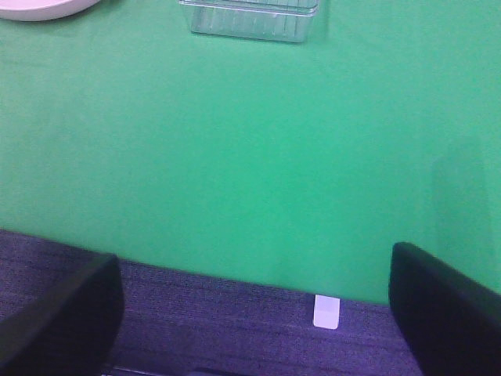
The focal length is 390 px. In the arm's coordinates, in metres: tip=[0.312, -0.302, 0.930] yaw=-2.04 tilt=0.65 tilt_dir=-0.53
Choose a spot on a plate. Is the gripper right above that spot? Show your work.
Plate: at (48, 13)
Spot straight below the gripper: (232, 284)
Offset right in the picture: about -0.186 m
Offset up in the picture: about 0.258 m
Picture right, in the arm's axes = (cos(yaw), sin(yaw)) = (cos(-2.04), sin(-2.04)) = (-0.452, -0.892)
Picture up, in the arm's axes = (-sin(yaw), cos(yaw)) = (0.892, -0.452)
Move = offset right * picture right + offset up * picture up = -0.186 * (-0.452, -0.892) + 0.258 * (0.892, -0.452) = (0.314, 0.049) m
Target = tip + move = (0.312, -0.302) + (0.314, 0.049) = (0.626, -0.253) m
Distance to move = sqrt(0.314^2 + 0.049^2) = 0.318 m
Lined up (within 0.02 m)? 0.318 >= 0.02, so no
